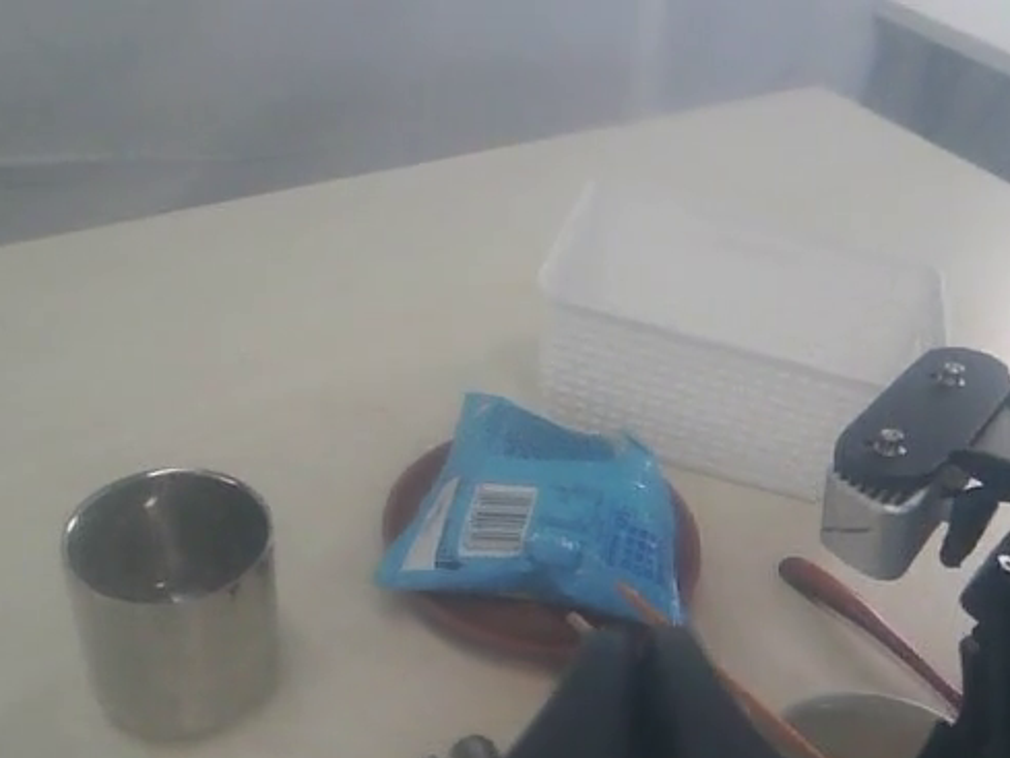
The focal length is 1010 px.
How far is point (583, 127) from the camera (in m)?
1.183
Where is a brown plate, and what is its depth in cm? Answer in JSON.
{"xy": [523, 628], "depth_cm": 44.0}
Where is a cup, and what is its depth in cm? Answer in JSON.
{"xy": [170, 548], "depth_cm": 37.9}
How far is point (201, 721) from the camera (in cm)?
38.5
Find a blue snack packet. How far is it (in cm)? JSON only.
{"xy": [542, 511], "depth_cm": 43.7}
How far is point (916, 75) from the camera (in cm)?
157.1
